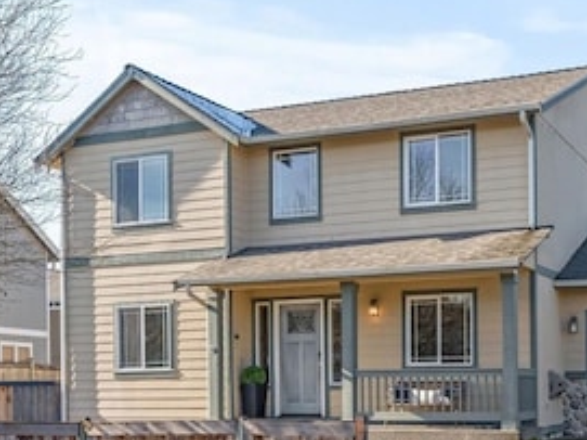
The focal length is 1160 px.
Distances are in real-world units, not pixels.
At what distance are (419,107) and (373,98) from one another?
70.1 inches

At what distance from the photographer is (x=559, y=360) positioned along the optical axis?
63.2 ft

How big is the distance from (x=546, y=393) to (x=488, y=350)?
119cm

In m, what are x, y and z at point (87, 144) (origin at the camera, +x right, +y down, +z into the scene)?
(-3.80, -1.42, 22.11)

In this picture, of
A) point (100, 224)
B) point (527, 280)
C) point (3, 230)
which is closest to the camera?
point (3, 230)

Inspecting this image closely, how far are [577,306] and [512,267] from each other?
10.9 feet

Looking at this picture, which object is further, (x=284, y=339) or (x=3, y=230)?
(x=284, y=339)

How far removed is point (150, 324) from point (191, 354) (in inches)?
43.5

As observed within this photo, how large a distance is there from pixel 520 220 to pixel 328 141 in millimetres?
3923

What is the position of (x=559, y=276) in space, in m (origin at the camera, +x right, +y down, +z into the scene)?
(4.46, 0.95, 19.23)

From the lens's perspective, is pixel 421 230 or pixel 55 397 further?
pixel 55 397

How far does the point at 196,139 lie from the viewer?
20983mm

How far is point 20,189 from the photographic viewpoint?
45.2ft

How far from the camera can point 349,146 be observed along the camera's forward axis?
791 inches

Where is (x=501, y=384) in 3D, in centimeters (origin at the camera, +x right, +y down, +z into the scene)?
(312, 247, 1737)

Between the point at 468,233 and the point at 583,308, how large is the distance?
252 cm

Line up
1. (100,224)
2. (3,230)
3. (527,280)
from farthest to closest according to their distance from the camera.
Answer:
(100,224), (527,280), (3,230)

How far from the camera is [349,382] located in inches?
722

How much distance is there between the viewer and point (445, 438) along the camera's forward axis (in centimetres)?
1691

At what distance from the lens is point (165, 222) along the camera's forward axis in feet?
69.8

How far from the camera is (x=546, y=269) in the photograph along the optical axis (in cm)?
1855

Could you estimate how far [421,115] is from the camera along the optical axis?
19.2 m
